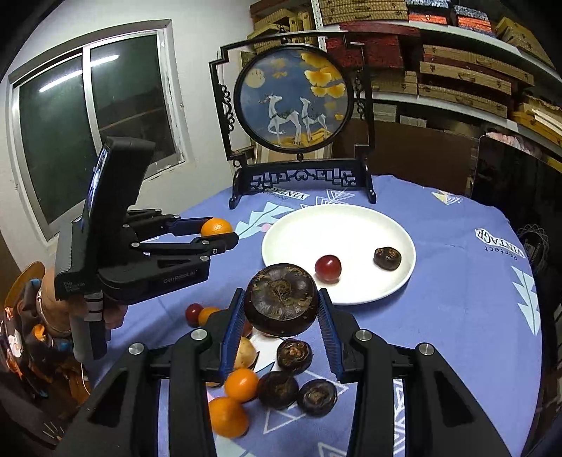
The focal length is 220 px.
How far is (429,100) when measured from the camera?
745mm

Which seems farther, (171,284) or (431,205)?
(431,205)

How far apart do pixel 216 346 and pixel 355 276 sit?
0.278 metres

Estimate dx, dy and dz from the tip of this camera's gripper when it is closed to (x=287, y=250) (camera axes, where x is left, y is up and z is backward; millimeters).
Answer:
(-8, 18, -251)

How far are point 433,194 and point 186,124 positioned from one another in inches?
55.36

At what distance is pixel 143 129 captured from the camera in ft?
3.486

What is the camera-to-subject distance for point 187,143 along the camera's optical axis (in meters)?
1.258

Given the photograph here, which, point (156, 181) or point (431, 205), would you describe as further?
point (156, 181)

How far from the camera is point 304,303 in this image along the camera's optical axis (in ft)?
0.344

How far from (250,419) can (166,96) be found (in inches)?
63.32

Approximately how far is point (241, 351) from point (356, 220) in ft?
1.075

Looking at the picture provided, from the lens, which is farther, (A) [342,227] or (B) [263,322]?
(A) [342,227]

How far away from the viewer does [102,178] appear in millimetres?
85

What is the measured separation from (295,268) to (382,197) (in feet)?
1.649

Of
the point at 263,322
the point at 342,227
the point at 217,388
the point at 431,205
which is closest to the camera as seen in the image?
the point at 263,322

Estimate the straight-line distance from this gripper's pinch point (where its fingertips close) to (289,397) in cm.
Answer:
12.9

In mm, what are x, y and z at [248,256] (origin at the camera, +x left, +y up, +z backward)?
(63, -31, -394)

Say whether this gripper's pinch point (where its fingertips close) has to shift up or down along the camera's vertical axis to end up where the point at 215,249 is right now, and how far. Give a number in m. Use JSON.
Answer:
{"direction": "up", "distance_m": 0.028}

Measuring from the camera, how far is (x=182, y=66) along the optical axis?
37.10 inches

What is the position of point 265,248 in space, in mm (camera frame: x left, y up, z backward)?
(27, -14, -348)

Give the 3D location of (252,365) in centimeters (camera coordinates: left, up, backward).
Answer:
(3.5, -14.9, -22.3)

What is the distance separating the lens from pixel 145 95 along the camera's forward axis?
3.147 ft

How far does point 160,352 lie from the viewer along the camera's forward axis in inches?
2.55

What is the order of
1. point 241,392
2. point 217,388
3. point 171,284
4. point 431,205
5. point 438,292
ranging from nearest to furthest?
point 171,284, point 241,392, point 217,388, point 438,292, point 431,205

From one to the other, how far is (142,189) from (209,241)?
4.135ft

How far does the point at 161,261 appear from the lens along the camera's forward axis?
5.31 inches

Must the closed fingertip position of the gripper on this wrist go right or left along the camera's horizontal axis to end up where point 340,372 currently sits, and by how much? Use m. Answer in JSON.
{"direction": "right", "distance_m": 0.018}
